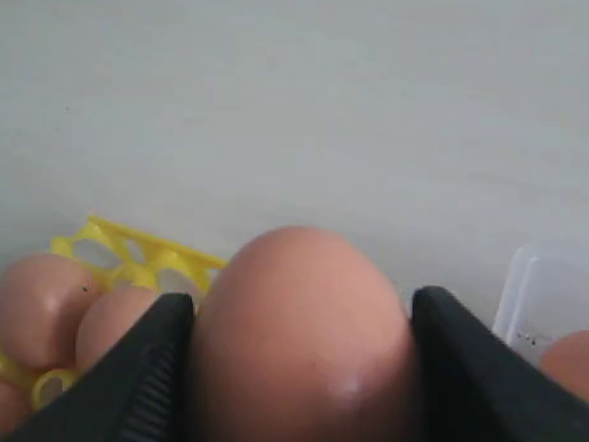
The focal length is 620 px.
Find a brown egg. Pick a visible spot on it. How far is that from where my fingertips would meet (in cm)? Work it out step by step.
Where the fingertips would meet: at (302, 337), depth ~ 12.0 cm
Brown egg: at (305, 396), depth ~ 9.0 cm
Forward = object depth - fingertip depth = 9.0 - 12.0 = -3.0 cm
Right of the fingertips ~ 0.0 cm
Down from the fingertips ~ 0.0 cm
Total distance = sqrt(forward**2 + right**2 + down**2) = sqrt((-3.0)**2 + 0.0**2 + 0.0**2) = 3.0 cm
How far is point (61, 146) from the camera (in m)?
0.38
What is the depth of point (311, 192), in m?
0.32
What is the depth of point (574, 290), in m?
0.27
